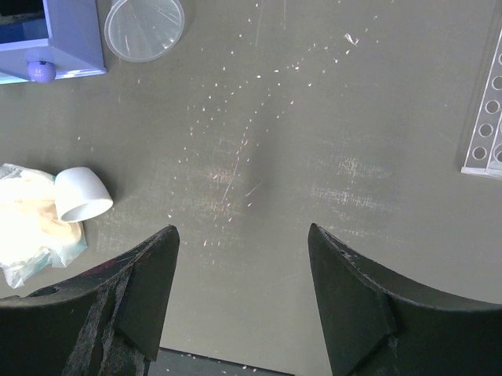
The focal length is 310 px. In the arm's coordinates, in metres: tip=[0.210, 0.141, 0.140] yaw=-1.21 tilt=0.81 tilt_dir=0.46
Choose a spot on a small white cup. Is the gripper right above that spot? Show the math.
Small white cup: pixel (82, 196)
Going straight down, the gripper lands at: (259, 203)
Error right in the picture ≈ -0.146 m
Error up in the picture ≈ 0.007 m
Picture right, in the arm's axes = (cos(yaw), sin(yaw)) = (cos(-1.21), sin(-1.21)) = (0.353, -0.936)
Picture up, in the arm's axes = (-sin(yaw), cos(yaw)) = (0.936, 0.353)
Move = error right × picture right + error up × picture up = -0.146 × (0.353, -0.936) + 0.007 × (0.936, 0.353) = (-0.045, 0.139) m
Target = tip + move = (0.210, 0.141) + (-0.045, 0.139) = (0.165, 0.280) m
Length of the move = √((-0.045)² + 0.139²) = 0.146 m
Lined up (within 0.02 m)? 0.146 ≥ 0.02, so no
